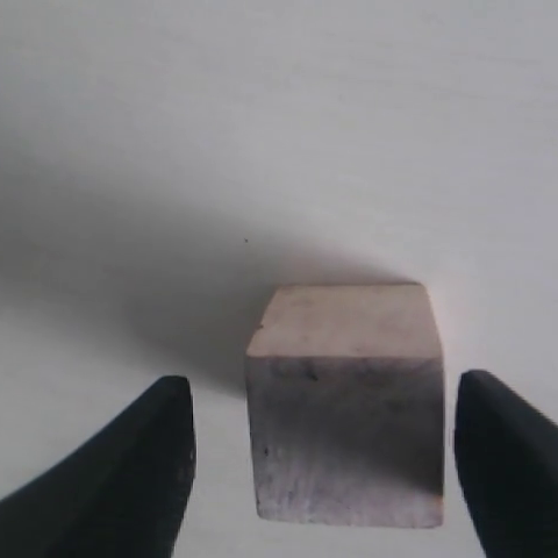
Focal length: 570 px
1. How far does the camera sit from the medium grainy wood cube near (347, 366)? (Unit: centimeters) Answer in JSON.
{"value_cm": 11.0}
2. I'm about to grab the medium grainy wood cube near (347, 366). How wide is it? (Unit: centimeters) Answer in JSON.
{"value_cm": 3.8}
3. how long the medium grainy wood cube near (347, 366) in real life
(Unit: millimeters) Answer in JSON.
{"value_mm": 54}
